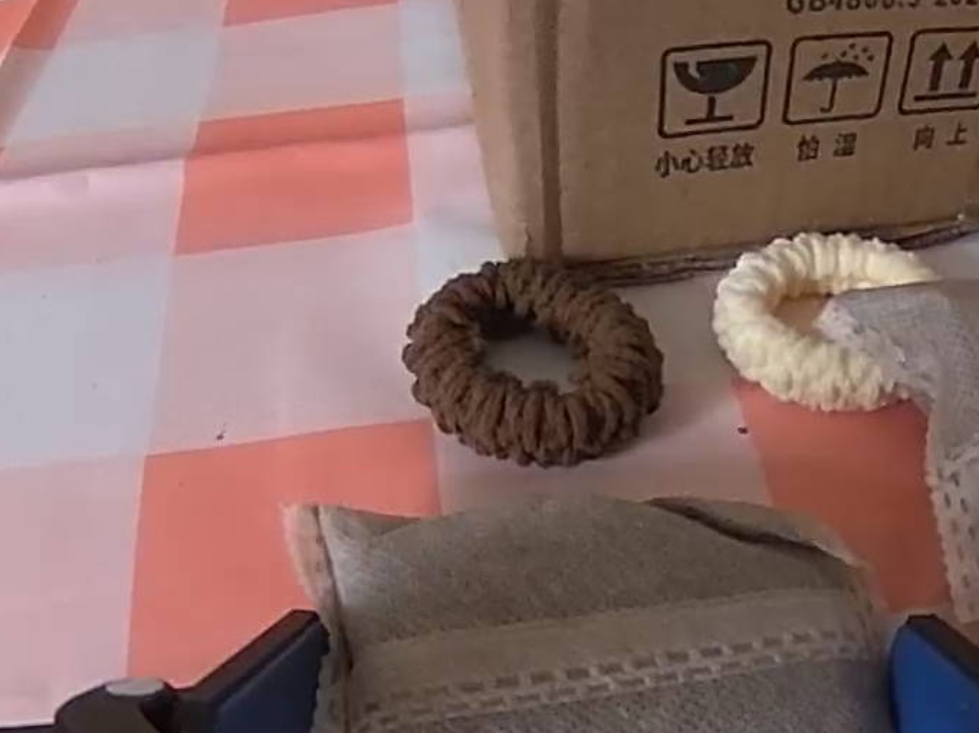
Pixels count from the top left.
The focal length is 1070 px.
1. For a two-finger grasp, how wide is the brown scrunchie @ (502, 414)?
0.046 metres
